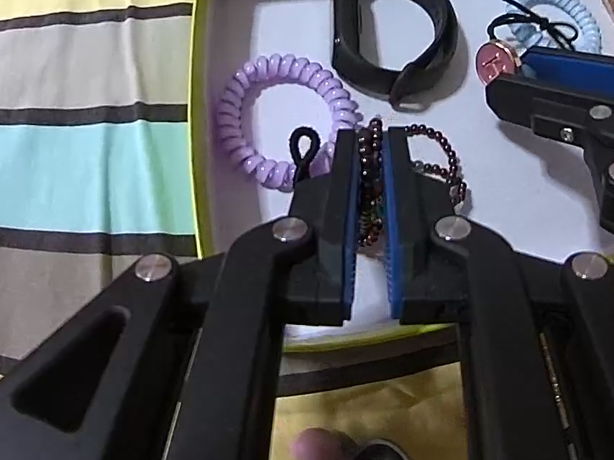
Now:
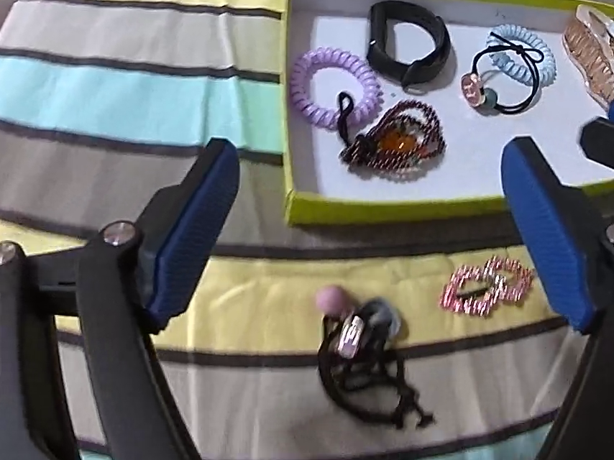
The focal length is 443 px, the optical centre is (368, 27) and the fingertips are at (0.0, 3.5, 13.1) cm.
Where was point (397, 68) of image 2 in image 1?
[381, 77]
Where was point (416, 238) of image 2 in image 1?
[427, 345]
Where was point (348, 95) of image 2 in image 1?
[309, 130]
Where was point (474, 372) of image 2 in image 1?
out of view
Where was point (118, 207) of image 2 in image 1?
[17, 328]
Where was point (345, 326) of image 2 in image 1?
out of view
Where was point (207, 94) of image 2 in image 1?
[106, 150]
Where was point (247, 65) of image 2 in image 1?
[159, 97]
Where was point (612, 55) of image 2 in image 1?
out of view
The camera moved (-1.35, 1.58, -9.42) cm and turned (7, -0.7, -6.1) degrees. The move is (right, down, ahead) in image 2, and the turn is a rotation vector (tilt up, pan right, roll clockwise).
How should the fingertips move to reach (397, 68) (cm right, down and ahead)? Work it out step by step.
Match in image 1: (381, 77)
Lens distortion: small
With the camera's turn undone = (381, 77) rotated by (-7, 0.7, 6.1) degrees = (378, 134)
Parallax in y = 134 − 68 = 66 px
Pixels from centre = 134 − 27 = 107 px
Depth = (focal length × move down − pixels from centre × move ahead) / parallax = (443 × 1.58 − 107 × (-9.42)) / 66 = (699.94 − (-1007.94)) / 66 = 1707.88 / 66 = 25.9 cm
Right of the camera = (x − centre x) × depth / focal length = (397 − 368) × 25.9 / 443 = 1.7 cm
Down from the camera = (y − centre y) × depth / focal length = (68 − 27) × 25.9 / 443 = 2.4 cm
From the fingertips = (right, down, depth) − fingertips = (1.7, 2.4, 25.9) − (0.0, 3.5, 13.1) = (1.7, -1.1, 12.8) cm
Would closing now pinch that exact spot? no
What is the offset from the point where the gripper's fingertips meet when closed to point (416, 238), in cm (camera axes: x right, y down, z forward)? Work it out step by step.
Match in image 1: (427, 345)
Lens distortion: too large to triangulate
Depth ≈ 20.0 cm
Right of the camera ≈ 2.4 cm
Down from the camera ≈ 10.4 cm
From the fingertips = (right, down, depth) − fingertips = (2.4, 10.4, 20.0) − (0.0, 3.5, 13.1) = (2.4, 6.9, 6.9) cm
Would closing now pinch that exact spot? no
